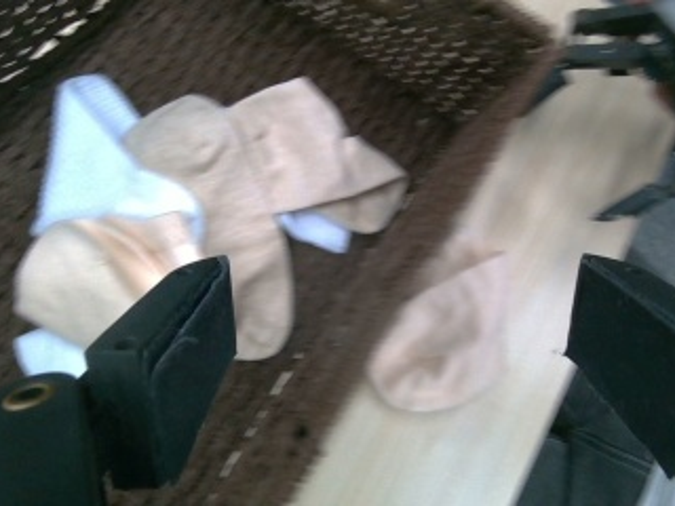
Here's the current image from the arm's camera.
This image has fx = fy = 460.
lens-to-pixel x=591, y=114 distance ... 37.7 cm.
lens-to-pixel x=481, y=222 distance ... 33.9 cm.
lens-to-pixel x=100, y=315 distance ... 23.5 cm.
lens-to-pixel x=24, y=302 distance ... 23.9 cm.
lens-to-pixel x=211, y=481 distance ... 26.6 cm.
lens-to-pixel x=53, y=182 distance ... 26.3 cm.
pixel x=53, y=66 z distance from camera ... 29.9 cm.
